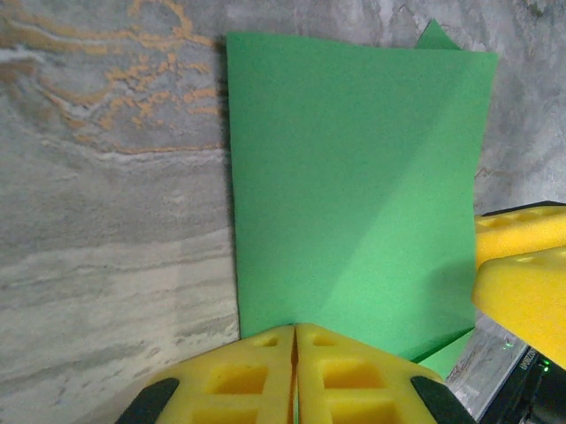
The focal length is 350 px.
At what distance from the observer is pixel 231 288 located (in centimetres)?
7.6

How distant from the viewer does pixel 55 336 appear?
0.055m

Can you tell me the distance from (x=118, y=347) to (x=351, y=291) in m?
0.063

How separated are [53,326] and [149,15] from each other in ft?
0.168

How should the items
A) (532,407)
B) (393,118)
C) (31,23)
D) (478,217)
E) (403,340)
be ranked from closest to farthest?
(31,23), (393,118), (403,340), (478,217), (532,407)

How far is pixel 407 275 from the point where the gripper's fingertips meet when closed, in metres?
0.048

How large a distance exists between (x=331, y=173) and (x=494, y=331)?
0.225 meters

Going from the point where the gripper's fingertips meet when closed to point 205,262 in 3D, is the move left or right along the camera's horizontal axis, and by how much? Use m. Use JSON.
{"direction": "left", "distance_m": 0.018}

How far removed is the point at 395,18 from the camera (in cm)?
9.1

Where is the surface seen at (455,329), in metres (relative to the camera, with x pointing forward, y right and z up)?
(0.150, 0.074, -0.051)

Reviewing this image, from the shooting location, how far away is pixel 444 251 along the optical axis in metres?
0.127

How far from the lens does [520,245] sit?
0.432ft

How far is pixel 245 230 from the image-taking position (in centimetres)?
7.3

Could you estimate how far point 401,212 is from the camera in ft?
0.349

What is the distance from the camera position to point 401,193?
0.340ft

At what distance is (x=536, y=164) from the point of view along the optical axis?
209 mm

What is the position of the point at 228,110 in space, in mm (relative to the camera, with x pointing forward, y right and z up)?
(66, -11, 19)

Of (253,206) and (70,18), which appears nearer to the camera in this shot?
(70,18)

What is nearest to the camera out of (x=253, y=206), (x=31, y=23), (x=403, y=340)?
(x=31, y=23)

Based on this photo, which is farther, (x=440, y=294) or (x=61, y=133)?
(x=440, y=294)

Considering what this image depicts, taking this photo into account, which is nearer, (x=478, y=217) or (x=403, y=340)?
(x=403, y=340)

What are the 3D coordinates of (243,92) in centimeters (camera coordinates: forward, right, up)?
(6.5, -0.8, 2.3)

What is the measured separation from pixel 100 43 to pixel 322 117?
0.045 meters

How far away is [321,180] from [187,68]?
0.039 metres

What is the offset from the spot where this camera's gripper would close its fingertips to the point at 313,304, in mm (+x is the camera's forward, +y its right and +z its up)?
(0, 6, 10)

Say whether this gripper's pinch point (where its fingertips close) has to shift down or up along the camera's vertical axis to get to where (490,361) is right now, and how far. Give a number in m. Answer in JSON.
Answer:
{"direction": "down", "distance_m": 0.075}
